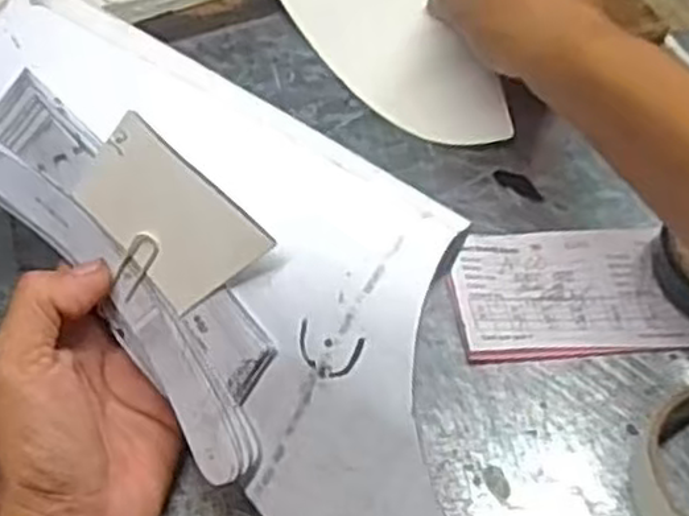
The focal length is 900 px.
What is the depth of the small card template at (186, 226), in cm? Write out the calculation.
Opposite edges: (94, 155), (232, 281)
Actual size ≈ 6.7 cm
Apparent size = sqrt((232 - 94)^2 + (281 - 155)^2) = 187 px
Depth = focal length * actual size / apparent size = 900 * 6.7 / 187 = 32.2 cm
